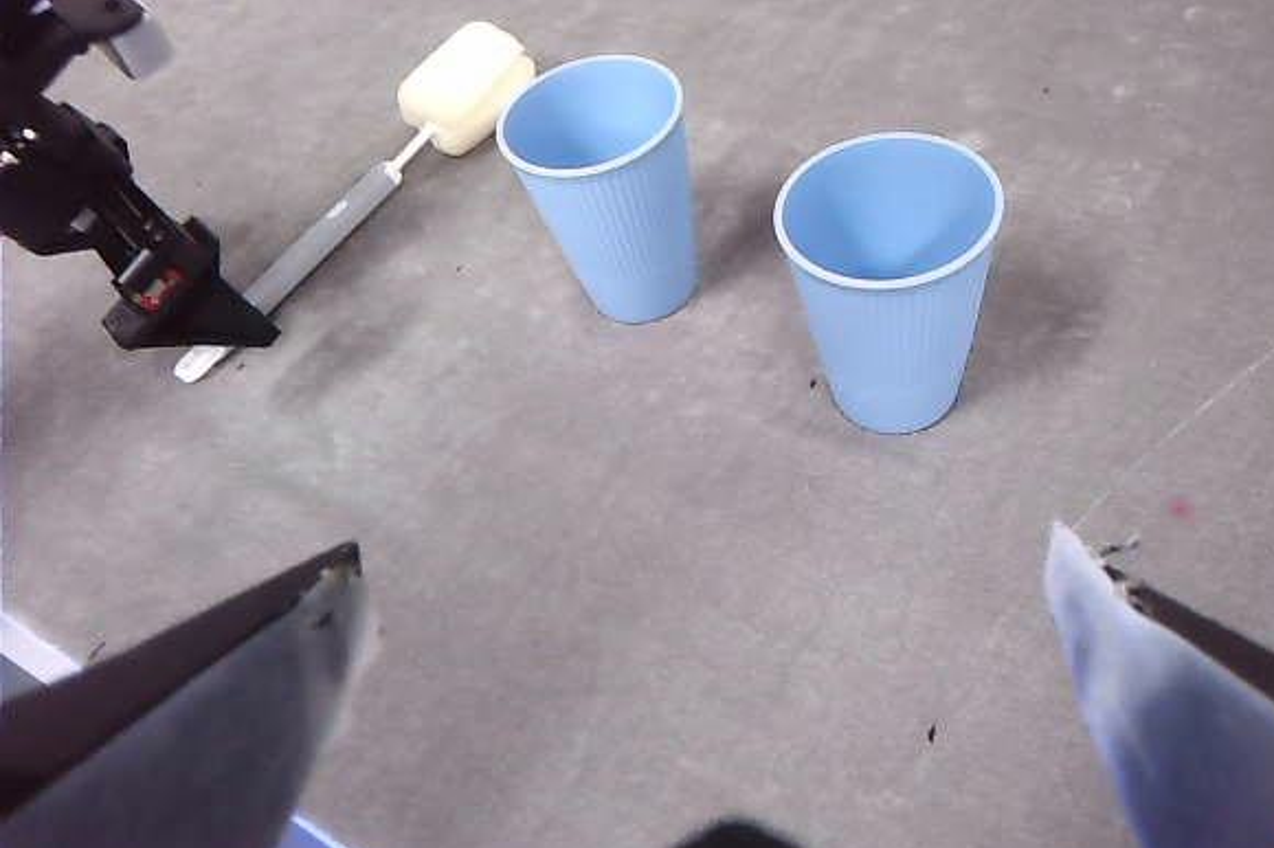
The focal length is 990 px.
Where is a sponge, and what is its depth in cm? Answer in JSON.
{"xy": [455, 93], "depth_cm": 57.2}
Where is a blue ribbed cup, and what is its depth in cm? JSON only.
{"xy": [890, 218], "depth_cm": 40.7}
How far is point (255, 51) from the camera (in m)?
0.72
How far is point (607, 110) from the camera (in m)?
0.46
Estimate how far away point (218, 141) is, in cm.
65.7
